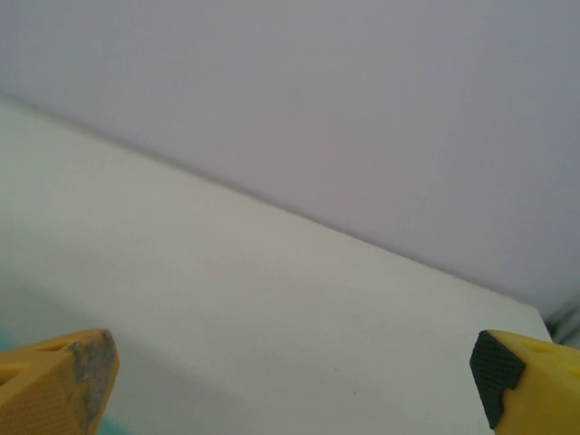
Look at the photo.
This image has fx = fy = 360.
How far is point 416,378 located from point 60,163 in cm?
Best guess: 52 centimetres.

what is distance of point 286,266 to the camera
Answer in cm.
Estimated at 46 centimetres.

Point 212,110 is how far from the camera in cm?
The depth is 49 centimetres.

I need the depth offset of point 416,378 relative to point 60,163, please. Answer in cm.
I'd say -9 centimetres.

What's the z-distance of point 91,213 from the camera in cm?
It's about 42 centimetres away.

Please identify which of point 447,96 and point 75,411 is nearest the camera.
Point 75,411, it seems.

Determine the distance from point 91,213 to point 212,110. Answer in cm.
Around 21 centimetres, point to point.

